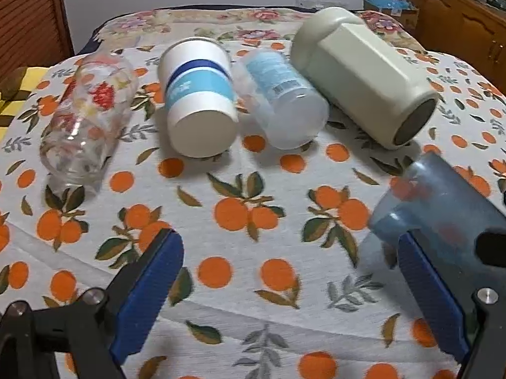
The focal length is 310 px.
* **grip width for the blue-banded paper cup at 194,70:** 53 millimetres
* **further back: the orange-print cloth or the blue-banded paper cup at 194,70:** The blue-banded paper cup
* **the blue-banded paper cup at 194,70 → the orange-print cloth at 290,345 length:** 199 millimetres
